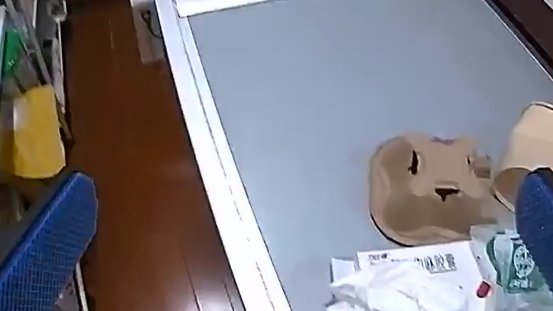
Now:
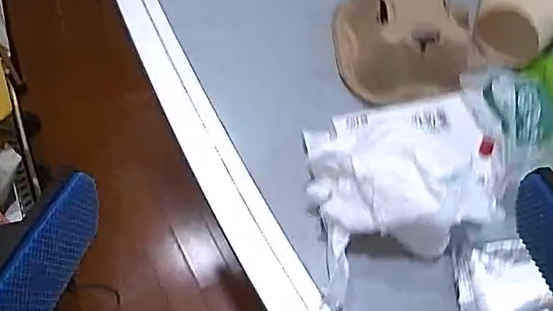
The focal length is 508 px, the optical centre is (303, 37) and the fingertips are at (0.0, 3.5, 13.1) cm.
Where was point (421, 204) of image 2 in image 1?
out of view
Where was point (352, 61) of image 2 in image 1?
[382, 201]
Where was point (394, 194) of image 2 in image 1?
out of view
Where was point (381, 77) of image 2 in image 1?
[405, 218]
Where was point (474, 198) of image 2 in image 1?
out of view
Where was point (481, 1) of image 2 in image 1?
[504, 156]
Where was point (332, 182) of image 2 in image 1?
[348, 307]
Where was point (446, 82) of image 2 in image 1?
[459, 229]
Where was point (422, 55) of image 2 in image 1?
[442, 204]
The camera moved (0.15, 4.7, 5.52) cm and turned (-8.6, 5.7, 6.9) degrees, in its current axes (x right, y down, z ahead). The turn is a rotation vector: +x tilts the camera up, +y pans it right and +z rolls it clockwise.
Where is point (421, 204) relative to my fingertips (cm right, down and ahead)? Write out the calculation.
Same point in image 1: out of view, so can't triangulate
Depth by eye: about 22.8 cm
Right of the camera: about 5.6 cm
Down from the camera: about 7.9 cm
From the fingertips = (right, down, depth) - fingertips = (5.6, 7.9, 22.8) - (0.0, 3.5, 13.1) = (5.6, 4.4, 9.7) cm
Between the fingers? no
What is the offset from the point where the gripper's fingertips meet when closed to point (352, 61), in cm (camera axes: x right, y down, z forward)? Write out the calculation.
Same point in image 1: (382, 201)
Lens distortion: too large to triangulate
Depth by eye: about 33.9 cm
Right of the camera = (x - centre x) * depth / focal length = (352 - 303) * 33.9 / 508 = 3.3 cm
Down from the camera = (y - centre y) * depth / focal length = (61 - 37) * 33.9 / 508 = 1.6 cm
From the fingertips = (right, down, depth) - fingertips = (3.3, 1.6, 33.9) - (0.0, 3.5, 13.1) = (3.3, -1.9, 20.8) cm
Between the fingers? no
